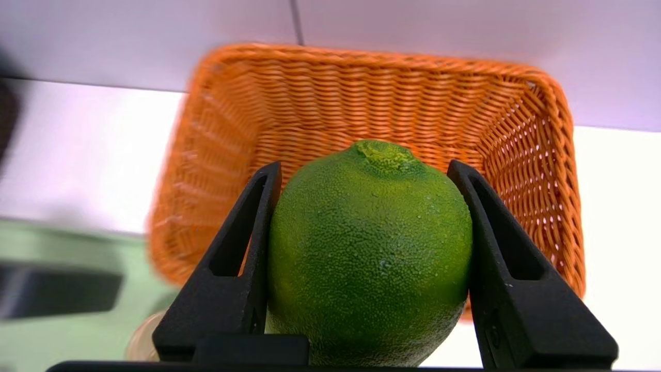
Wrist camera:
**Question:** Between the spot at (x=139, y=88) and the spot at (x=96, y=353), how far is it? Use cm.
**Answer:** 28.1 cm.

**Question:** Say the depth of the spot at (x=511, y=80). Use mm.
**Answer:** 265 mm.

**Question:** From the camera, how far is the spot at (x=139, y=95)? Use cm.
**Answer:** 38.7 cm.

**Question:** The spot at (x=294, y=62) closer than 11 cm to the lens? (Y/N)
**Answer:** N.

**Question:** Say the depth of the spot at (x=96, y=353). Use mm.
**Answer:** 291 mm.

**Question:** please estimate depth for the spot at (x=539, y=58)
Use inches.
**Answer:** 10.8 in.

